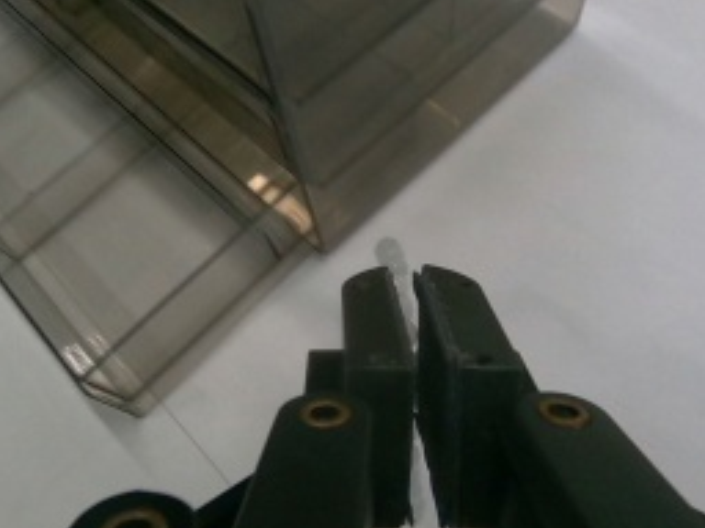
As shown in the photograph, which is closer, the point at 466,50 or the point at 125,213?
the point at 466,50

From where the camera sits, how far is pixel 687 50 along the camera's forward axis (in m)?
0.217

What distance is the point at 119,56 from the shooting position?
24.9 cm

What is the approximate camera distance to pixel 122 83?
0.798 feet

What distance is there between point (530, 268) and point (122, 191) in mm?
146

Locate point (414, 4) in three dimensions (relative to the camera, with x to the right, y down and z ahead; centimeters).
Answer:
(1.5, -6.2, 14.5)

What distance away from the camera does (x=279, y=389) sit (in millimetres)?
178

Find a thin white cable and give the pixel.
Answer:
[395, 254]

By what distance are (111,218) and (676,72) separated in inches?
8.17

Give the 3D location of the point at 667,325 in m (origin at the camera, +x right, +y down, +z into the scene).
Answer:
(0.092, 0.018, 0.173)

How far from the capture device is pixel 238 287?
18.9 cm

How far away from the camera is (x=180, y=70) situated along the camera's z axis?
183 mm

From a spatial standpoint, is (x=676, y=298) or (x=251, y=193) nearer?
(x=676, y=298)

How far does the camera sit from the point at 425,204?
201 mm

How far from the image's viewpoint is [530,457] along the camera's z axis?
0.066 meters

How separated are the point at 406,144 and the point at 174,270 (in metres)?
0.087

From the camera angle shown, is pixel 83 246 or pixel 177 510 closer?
pixel 177 510
